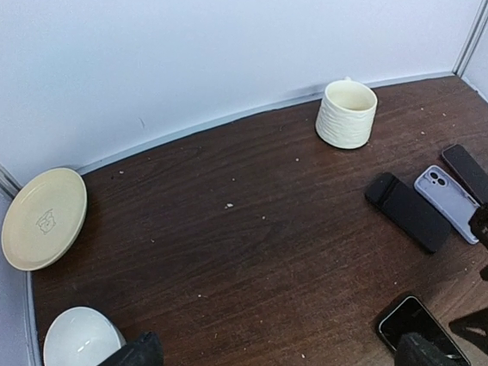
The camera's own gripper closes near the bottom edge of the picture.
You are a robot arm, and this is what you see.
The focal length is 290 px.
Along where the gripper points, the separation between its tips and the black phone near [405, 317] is 7 inches.
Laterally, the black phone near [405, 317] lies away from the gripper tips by 7 inches to the right.
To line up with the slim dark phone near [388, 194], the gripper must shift right.
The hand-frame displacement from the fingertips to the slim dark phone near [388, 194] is 7 inches to the right, 3 inches down and 14 inches forward.
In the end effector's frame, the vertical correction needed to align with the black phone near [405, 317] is 7 inches down.
